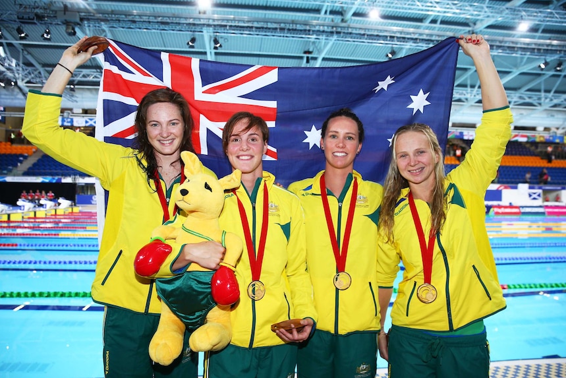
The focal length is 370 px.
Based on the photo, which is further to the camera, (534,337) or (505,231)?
(505,231)

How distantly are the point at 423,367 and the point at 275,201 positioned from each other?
3.81 ft

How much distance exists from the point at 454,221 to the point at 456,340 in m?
0.61

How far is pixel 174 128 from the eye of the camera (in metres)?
2.16

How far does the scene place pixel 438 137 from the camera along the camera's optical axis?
2.97 metres

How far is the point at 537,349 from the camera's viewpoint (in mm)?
4099

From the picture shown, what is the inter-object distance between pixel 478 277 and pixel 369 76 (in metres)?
1.78

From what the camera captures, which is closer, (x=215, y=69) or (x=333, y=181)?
(x=333, y=181)

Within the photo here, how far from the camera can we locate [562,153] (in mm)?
27215

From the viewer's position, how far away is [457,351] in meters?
1.93

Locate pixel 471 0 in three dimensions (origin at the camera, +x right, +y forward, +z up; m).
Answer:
(5.11, 10.12, 5.09)

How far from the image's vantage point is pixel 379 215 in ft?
7.49

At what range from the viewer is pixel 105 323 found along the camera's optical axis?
207cm

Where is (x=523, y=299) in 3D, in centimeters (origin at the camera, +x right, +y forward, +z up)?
(369, 573, -170)

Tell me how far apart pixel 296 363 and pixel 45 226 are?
12.4 metres

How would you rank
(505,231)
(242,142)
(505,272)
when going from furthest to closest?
1. (505,231)
2. (505,272)
3. (242,142)

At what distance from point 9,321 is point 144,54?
3847mm

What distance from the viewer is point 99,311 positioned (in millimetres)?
5014

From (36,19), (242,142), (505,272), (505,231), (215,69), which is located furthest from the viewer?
(505,231)

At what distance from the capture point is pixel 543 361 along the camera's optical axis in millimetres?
3527

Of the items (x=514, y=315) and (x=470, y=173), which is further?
(x=514, y=315)

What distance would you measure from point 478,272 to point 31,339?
14.6 ft

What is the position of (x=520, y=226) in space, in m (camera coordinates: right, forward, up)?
(8.43, 13.23, -1.33)
